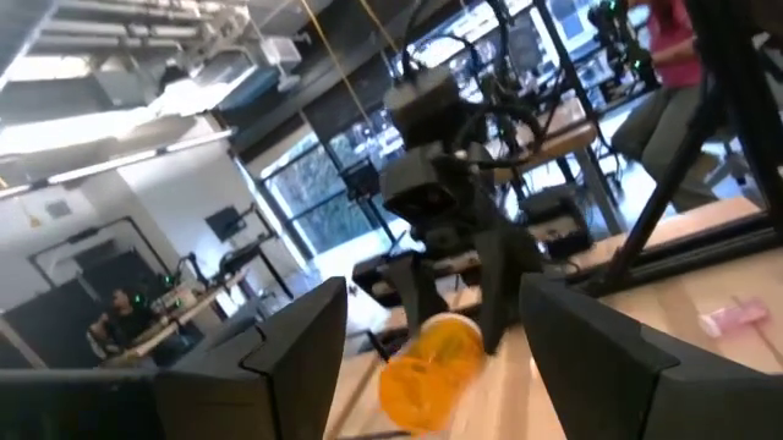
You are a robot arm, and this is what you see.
jaw tips to the orange bottle forward along the gripper's axis: 2.4 inches
TCP centering move for the orange bottle: 0.3 inches to the right and 3.0 inches down
